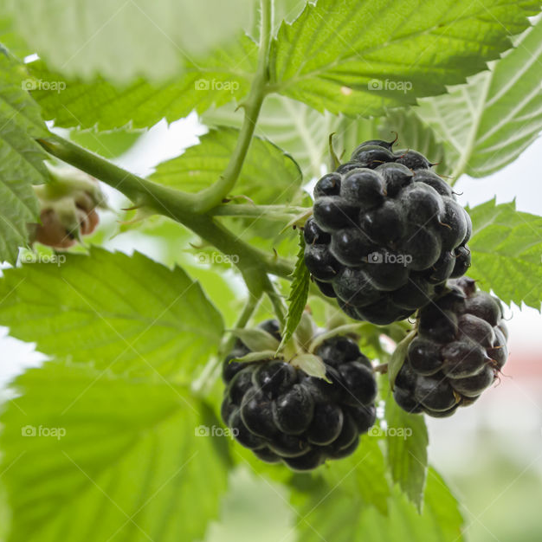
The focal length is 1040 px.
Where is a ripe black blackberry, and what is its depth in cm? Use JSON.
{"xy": [385, 234], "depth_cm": 11.8}
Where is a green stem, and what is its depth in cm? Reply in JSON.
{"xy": [173, 211], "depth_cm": 13.0}
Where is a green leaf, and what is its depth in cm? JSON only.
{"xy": [108, 312], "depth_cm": 14.6}
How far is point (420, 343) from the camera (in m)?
0.131
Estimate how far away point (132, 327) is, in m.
0.149
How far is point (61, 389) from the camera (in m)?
0.157
